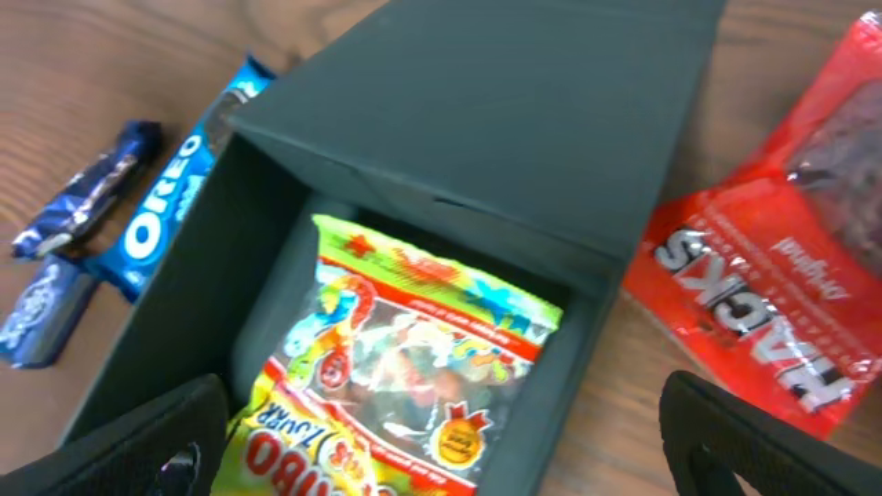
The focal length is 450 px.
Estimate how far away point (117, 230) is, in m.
0.342
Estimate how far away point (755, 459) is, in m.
0.066
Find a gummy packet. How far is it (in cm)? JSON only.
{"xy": [405, 356], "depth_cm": 22.2}
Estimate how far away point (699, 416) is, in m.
0.080
